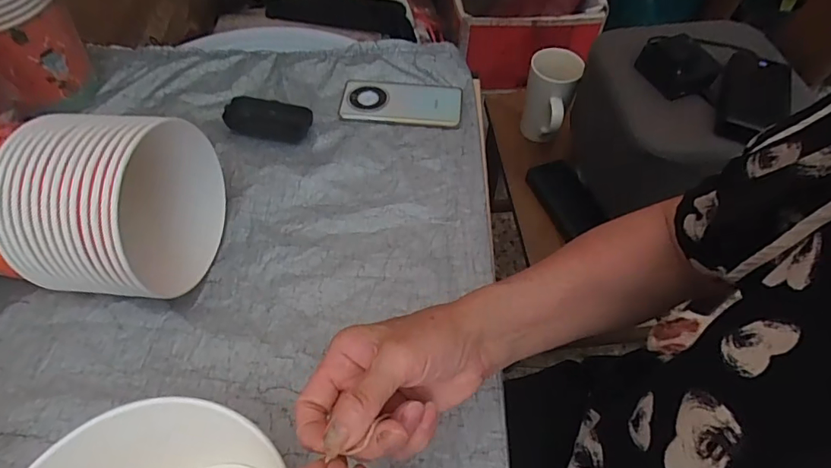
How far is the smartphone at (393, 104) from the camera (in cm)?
65.7
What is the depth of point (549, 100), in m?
0.772
